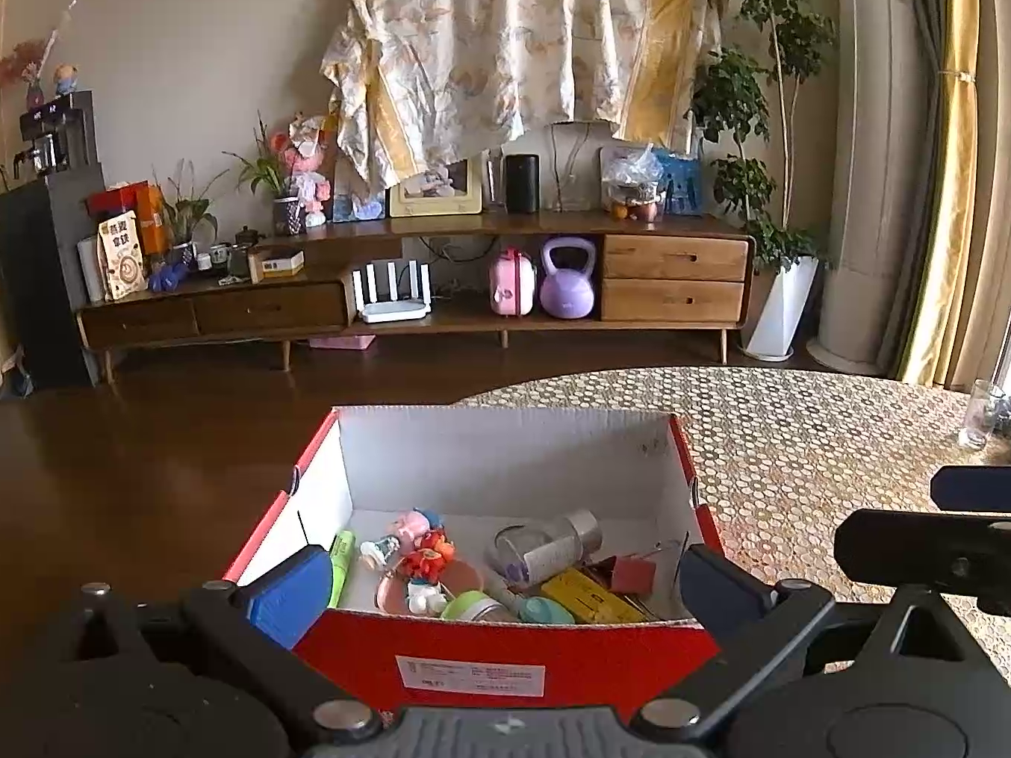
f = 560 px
The straight-line distance between the dotted tablecloth located at (812, 456) and the red box located at (505, 654) is 0.5 metres.
The z-distance from the camera to the low wooden TV cabinet located at (673, 278) is 1.7 metres.
Looking through the camera, the pink case located at (511, 281) is about 1.8 metres away.
As for the red box located at (505, 654) and the purple kettlebell located at (568, 284), the farther away is the purple kettlebell.
The actual distance between the pink case located at (511, 281) and the low wooden TV cabinet located at (673, 278) is close to 0.5 metres.
The object referred to as the pink case located at (511, 281) is roughly 0.2 metres long.
From the viewpoint of this photo, the dotted tablecloth located at (812, 456) is 0.6 metres away.
